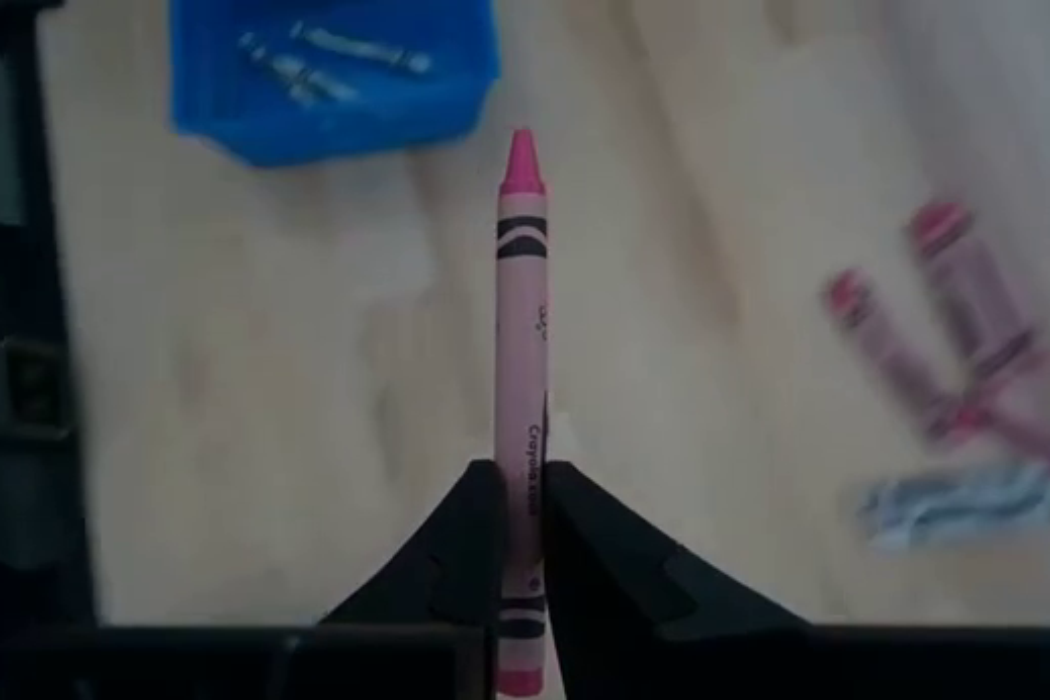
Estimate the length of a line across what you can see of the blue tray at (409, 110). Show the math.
Physical size: about 15.0 cm
Opposite edges: (172, 82), (492, 82)
Apparent size = 492 - 172 = 320 px
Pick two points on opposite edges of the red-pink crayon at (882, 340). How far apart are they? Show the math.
Physical size: about 8.9 cm
Opposite edges: (835, 277), (955, 437)
Apparent size = sqrt((955 - 835)^2 + (437 - 277)^2) = 200 px
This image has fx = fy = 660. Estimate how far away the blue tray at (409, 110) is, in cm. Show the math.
Distance = focal length * physical size / apparent size = 660 * 15.0 / 320 = 30.9 cm
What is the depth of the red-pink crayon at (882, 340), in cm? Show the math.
Distance = focal length * physical size / apparent size = 660 * 8.9 / 200 = 29.4 cm
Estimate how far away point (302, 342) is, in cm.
33.3
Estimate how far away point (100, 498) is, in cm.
32.4
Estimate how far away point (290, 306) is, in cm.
33.8
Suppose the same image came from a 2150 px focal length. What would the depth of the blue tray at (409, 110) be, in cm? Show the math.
Distance = focal length * physical size / apparent size = 2150 * 15.0 / 320 = 100.8 cm
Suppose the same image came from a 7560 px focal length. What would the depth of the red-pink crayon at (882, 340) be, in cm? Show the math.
Distance = focal length * physical size / apparent size = 7560 * 8.9 / 200 = 336.4 cm
